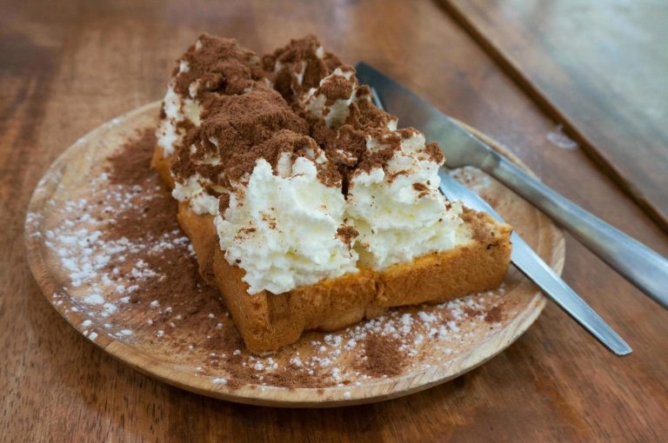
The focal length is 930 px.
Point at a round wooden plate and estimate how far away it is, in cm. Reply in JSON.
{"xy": [234, 366], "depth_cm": 34.4}
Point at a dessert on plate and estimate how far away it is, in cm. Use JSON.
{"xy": [311, 194], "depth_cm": 35.6}
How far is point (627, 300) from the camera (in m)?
0.413
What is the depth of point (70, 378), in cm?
35.4
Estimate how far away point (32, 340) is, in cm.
36.8
